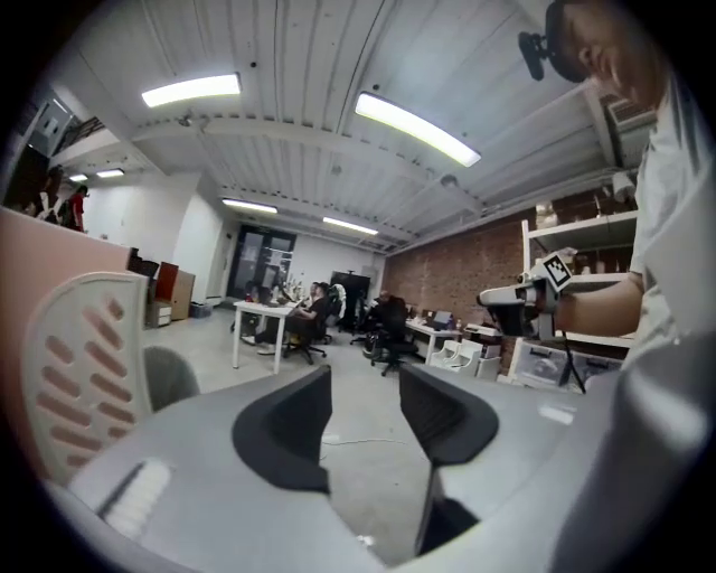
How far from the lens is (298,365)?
6.828 ft

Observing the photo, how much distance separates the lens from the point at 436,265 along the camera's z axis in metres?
3.31

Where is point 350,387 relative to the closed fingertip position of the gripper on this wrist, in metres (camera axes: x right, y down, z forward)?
(-0.129, 1.171, 1.681)

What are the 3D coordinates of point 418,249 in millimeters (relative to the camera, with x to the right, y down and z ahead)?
(1431, -859, 3999)

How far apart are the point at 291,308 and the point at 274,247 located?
10.889 feet

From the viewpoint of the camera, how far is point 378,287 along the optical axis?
17.886ft

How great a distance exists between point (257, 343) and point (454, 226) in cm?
409.1

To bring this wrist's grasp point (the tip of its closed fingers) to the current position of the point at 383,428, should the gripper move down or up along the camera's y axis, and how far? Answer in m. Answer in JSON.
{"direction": "down", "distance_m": 1.173}

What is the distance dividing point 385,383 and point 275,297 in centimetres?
214.0

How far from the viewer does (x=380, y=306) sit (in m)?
2.98

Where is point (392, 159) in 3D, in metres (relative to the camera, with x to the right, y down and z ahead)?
(0.387, -1.551, 1.807)

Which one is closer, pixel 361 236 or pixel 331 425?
pixel 331 425

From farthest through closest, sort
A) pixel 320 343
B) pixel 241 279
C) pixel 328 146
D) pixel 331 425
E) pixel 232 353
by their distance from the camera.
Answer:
1. pixel 241 279
2. pixel 320 343
3. pixel 232 353
4. pixel 328 146
5. pixel 331 425

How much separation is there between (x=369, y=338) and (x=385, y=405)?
5.045 ft

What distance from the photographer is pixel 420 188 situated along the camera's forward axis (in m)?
2.41

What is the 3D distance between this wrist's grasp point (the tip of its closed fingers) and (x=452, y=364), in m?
1.96

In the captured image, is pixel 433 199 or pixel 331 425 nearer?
pixel 331 425

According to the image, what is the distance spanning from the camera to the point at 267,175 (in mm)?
2498

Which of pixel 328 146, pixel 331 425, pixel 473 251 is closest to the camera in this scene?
pixel 331 425

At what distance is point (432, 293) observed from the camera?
3.27 m

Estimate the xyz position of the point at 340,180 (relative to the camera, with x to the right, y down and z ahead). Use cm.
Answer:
(-34.2, -173.3, 256.6)

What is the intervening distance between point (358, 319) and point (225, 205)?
4278mm

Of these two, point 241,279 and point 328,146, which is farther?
point 241,279

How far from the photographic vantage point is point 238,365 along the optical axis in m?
1.62

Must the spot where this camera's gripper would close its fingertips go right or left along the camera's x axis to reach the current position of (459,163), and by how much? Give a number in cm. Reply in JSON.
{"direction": "right", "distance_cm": 123.2}

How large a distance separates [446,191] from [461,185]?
31.7 centimetres

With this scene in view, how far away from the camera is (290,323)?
2.20 meters
